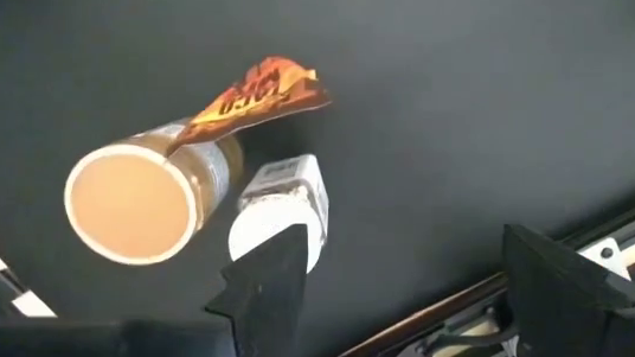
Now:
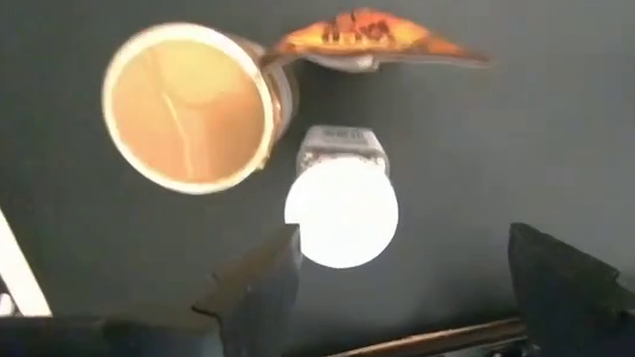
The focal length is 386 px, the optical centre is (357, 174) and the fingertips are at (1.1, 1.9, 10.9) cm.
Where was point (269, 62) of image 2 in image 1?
[175, 148]
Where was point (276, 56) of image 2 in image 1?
[179, 143]
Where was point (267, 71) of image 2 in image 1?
[179, 154]
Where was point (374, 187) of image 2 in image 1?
[294, 216]
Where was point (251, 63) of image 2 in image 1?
[158, 155]
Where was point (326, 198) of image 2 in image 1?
[260, 234]
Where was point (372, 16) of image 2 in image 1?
[272, 64]
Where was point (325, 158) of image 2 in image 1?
[257, 200]
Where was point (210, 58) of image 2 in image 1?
[128, 162]
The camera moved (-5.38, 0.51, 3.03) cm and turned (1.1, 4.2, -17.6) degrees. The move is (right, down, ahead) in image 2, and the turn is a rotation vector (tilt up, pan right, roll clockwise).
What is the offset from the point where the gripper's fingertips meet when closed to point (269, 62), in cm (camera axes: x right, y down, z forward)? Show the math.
Same point in image 1: (175, 148)
Lens distortion: small
With the camera's turn undone = (175, 148) rotated by (-1.1, -4.2, 17.6) degrees = (156, 94)
Shift in x = 156 - 269 = -113 px
Pixels from centre = 156 - 357 = -201 px
Depth = (focal length * move right - pixels from centre * move ahead) / shift = (386 * (-5.38) - (-201) * 3.03) / (-113) = (-2076.68 - (-609.03)) / (-113) = -1467.65 / (-113) = 13.0 cm
Right of the camera = (x - centre x) * depth / focal length = (269 - 357) * 13.0 / 386 = -3.0 cm
Down from the camera = (y - centre y) * depth / focal length = (62 - 174) * 13.0 / 386 = -3.8 cm
From the fingertips = (right, down, depth) - fingertips = (-3.0, -3.8, 13.0) - (1.1, 1.9, 10.9) = (-4.1, -5.7, 2.1) cm
Is that point where the fingertips would close? no
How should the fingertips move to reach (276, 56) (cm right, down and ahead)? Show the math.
Same point in image 1: (179, 143)
Lens distortion: small
With the camera's turn undone = (179, 143) rotated by (-1.1, -4.2, 17.6) degrees = (162, 91)
Shift in x = 162 - 276 = -114 px
Pixels from centre = 162 - 357 = -195 px
Depth = (focal length * move right - pixels from centre * move ahead) / shift = (386 * (-5.38) - (-195) * 3.03) / (-114) = (-2076.68 - (-590.85)) / (-114) = -1485.83 / (-114) = 13.0 cm
Right of the camera = (x - centre x) * depth / focal length = (276 - 357) * 13.0 / 386 = -2.7 cm
Down from the camera = (y - centre y) * depth / focal length = (56 - 174) * 13.0 / 386 = -4.0 cm
From the fingertips = (right, down, depth) - fingertips = (-2.7, -4.0, 13.0) - (1.1, 1.9, 10.9) = (-3.8, -5.9, 2.1) cm
Is that point where the fingertips would close? no
